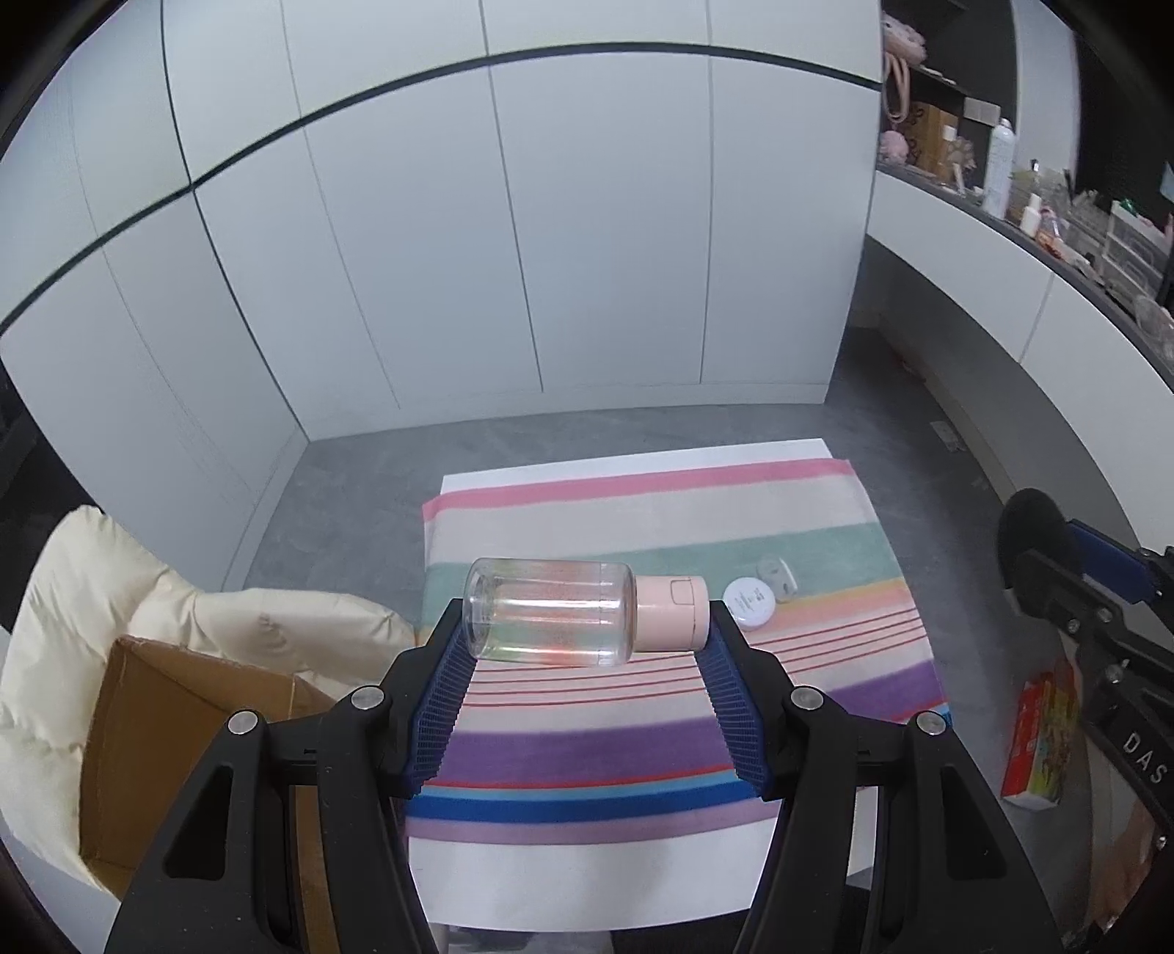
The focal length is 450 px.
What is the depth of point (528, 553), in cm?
50.6
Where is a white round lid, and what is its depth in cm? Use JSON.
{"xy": [748, 597], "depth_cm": 43.1}
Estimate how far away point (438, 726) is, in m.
0.08
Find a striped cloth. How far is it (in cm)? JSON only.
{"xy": [556, 756], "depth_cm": 36.0}
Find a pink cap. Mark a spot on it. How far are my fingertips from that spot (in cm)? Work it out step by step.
Where the fingertips would meet: at (583, 614), depth ≈ 13.1 cm
Pink cap: at (670, 604), depth ≈ 10.5 cm
Ahead = object depth - fingertip depth = 10.5 - 13.1 = -2.6 cm
Right of the fingertips ≈ 2.1 cm
Down from the fingertips ≈ -0.9 cm
Total distance = sqrt(ahead^2 + right^2 + down^2) = sqrt((-2.6)^2 + 2.1^2 + (-0.9)^2) = 3.5 cm
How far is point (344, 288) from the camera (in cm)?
100.2
